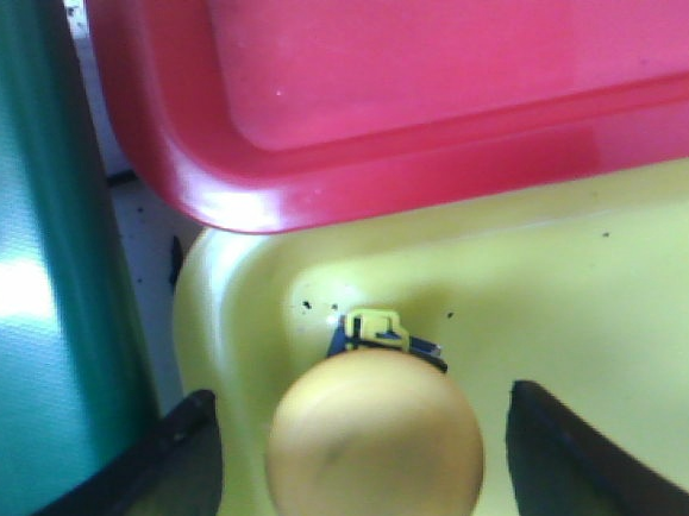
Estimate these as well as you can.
Operator: How far must I push the gripper forward so the fingertips line up with the yellow tray seen at x=597, y=288?
a. 4.4 centimetres
b. 6.5 centimetres
c. 14.0 centimetres
d. 9.5 centimetres
Robot: b
Operator: how far to the red tray seen at x=273, y=115 from the fingertips
a. 9.7 centimetres
b. 4.6 centimetres
c. 20.6 centimetres
d. 2.2 centimetres
Robot: a
Operator: Which direction and how far sideways to align the fingertips with the yellow tray seen at x=597, y=288?
a. 6.7 centimetres right
b. 6.7 centimetres left
Robot: a
